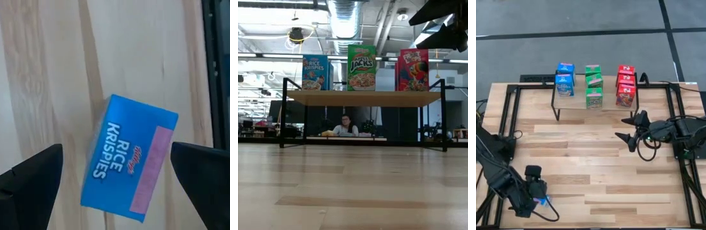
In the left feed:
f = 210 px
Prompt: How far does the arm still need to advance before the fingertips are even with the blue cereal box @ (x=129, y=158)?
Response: 1.7 centimeters.

